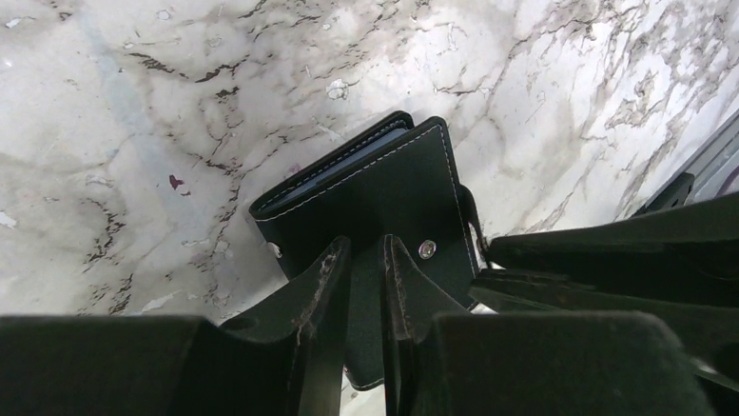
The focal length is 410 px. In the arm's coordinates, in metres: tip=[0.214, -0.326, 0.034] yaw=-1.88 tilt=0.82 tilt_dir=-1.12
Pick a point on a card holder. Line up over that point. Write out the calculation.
Card holder: pixel (381, 188)
Where the gripper would land: (335, 225)
Offset right in the picture ≈ 0.011 m
Offset up in the picture ≈ 0.017 m
Picture right, in the arm's axes = (cos(yaw), sin(yaw)) = (cos(-1.88), sin(-1.88)) = (-0.304, -0.953)
Picture up, in the arm's axes = (-sin(yaw), cos(yaw)) = (0.953, -0.304)
Move = offset right * picture right + offset up * picture up = 0.011 * (-0.304, -0.953) + 0.017 * (0.953, -0.304) = (0.013, -0.016) m
Goal = tip + move = (0.214, -0.326) + (0.013, -0.016) = (0.227, -0.342) m
Length of the move = sqrt(0.013^2 + (-0.016)^2) = 0.021 m
Lined up before the move (within 0.02 m)? 0.021 >= 0.02, so no
